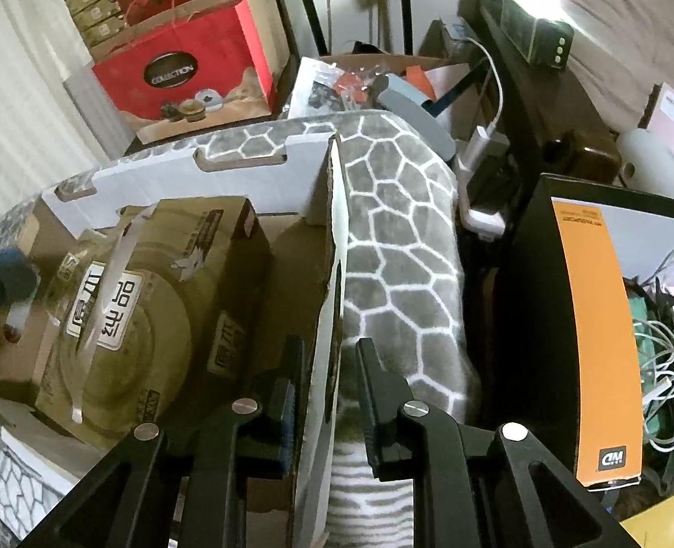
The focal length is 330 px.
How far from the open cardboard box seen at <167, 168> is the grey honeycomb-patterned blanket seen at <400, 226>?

As the crow flies, the grey honeycomb-patterned blanket seen at <400, 226> to the open cardboard box seen at <167, 168> is 14.4 cm.

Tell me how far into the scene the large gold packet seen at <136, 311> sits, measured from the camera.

The depth of the large gold packet seen at <136, 311> is 11.0 cm.

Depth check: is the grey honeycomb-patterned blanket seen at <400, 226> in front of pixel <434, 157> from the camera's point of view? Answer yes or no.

yes

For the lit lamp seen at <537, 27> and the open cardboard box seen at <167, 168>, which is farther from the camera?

In terms of distance to the camera, between the lit lamp seen at <537, 27> and the open cardboard box seen at <167, 168> the larger belongs to the lit lamp.

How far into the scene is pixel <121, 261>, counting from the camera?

By my estimate, pixel <121, 261> is 12.3 cm from the camera.

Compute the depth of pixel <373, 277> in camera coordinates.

The camera is separated from pixel <373, 277> by 17.9 cm.

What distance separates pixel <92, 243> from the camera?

The distance between the lens and pixel <92, 243> is 18.6 cm.

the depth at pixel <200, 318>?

Seen from the camera, pixel <200, 318> lies at a depth of 11.3 cm.

